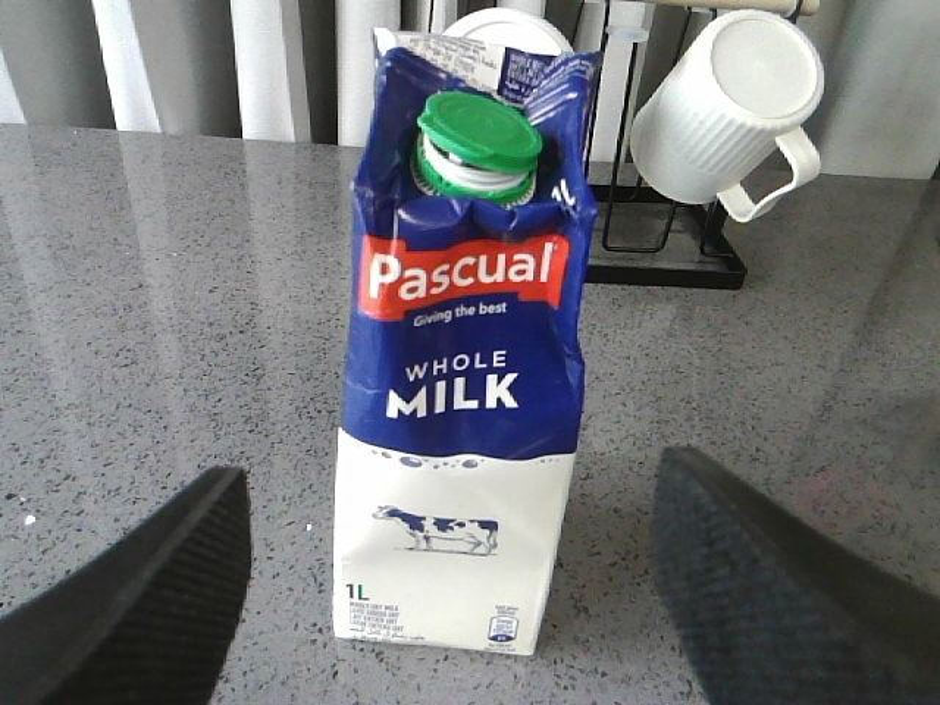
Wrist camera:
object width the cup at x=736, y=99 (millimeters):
99
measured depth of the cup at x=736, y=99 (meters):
0.392
